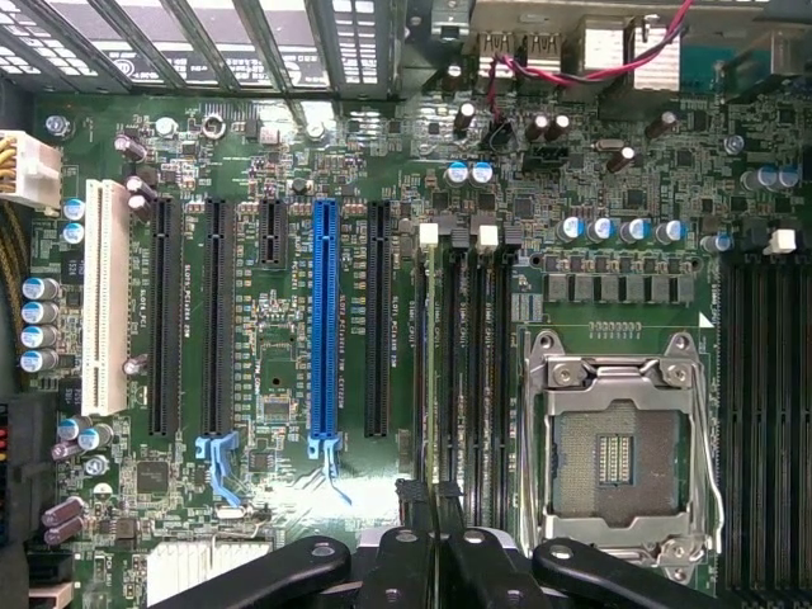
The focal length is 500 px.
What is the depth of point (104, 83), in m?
0.188
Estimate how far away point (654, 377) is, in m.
0.200
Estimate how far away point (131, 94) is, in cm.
19.6
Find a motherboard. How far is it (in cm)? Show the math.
Position in the image: (322, 305)
Opposite edges: (50, 351), (719, 349)
Span in the image = √((719 - 50)² + (351 - 349)²) = 669 px
Actual span ≈ 26.9 cm
Depth = focal length × actual span / span in the image = 500 × 26.9 / 669 = 20.1 cm
